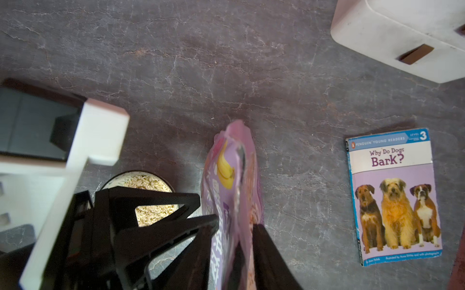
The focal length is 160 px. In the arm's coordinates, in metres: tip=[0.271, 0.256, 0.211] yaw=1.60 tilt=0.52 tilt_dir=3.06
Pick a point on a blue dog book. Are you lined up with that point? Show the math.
Blue dog book: pixel (392, 196)
Spot straight below the gripper: (223, 178)
Error right in the image ≈ 0.323 m
Error up in the image ≈ -0.032 m
Image right, in the arm's axes = (cos(yaw), sin(yaw)) = (cos(1.60), sin(1.60)) = (-0.029, 1.000)
Image up, in the arm's axes = (-sin(yaw), cos(yaw)) = (-1.000, -0.029)
Move = error right × image right + error up × image up = 0.323 × (-0.029, 1.000) + (-0.032) × (-1.000, -0.029) = (0.023, 0.324) m
New position = tip + move = (0.271, 0.256) + (0.023, 0.324) = (0.294, 0.580) m
Distance to move = √(0.023² + 0.324²) = 0.325 m
Lined up (within 0.02 m)? 0.325 ≥ 0.02, so no
